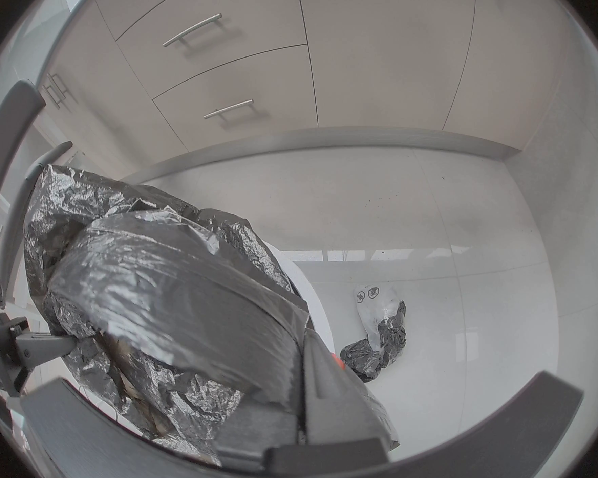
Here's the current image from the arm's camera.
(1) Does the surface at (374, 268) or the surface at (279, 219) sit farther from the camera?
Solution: The surface at (279, 219)
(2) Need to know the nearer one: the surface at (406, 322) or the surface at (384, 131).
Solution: The surface at (406, 322)
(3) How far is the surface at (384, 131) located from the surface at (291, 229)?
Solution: Roughly 431mm
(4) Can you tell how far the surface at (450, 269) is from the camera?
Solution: Roughly 334mm
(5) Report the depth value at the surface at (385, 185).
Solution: Roughly 458mm
